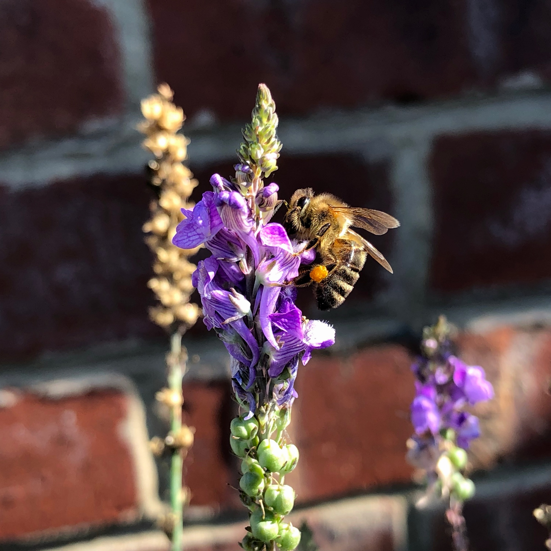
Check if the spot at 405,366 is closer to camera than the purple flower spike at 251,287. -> No.
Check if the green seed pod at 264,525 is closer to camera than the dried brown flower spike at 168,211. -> Yes.
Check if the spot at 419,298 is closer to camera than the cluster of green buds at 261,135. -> No.
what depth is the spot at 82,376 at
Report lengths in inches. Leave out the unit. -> 5.6
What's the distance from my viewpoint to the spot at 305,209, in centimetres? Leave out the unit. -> 11.3
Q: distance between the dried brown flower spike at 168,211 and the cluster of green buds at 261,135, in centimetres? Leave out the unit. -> 2.6
